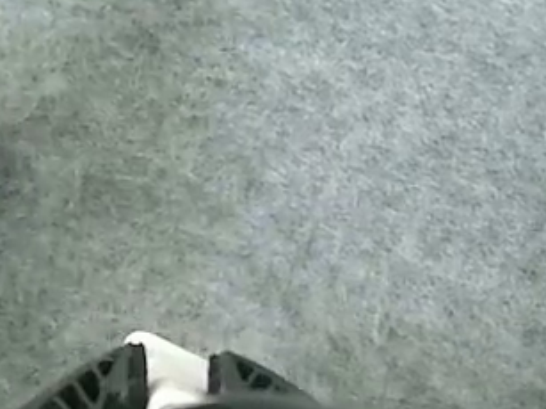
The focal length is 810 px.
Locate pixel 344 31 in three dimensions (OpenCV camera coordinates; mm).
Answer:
(23, -57, 271)

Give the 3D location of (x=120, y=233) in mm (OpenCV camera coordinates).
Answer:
(-45, 9, 236)

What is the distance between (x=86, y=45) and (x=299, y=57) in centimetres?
7.0

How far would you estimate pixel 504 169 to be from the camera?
25.3 centimetres

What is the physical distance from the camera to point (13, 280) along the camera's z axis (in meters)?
0.229

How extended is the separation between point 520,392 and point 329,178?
0.261ft

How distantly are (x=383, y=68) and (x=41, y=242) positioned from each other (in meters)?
0.122

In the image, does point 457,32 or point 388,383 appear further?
point 457,32

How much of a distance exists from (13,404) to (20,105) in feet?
0.306

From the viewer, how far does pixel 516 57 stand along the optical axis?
27.1 centimetres

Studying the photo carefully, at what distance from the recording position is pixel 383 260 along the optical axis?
237mm

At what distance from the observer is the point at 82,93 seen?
0.831 feet

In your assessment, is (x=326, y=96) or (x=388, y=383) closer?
(x=388, y=383)

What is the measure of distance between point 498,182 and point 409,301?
48 mm

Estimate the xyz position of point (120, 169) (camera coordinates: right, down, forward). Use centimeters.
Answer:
(-4.7, -1.1, 24.3)

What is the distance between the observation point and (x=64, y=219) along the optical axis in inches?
9.33

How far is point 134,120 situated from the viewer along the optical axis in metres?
0.250

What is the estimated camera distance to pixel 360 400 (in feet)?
0.719

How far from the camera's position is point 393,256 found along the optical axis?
0.238 m

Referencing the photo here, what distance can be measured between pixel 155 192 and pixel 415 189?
78mm

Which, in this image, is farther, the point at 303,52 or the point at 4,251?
the point at 303,52
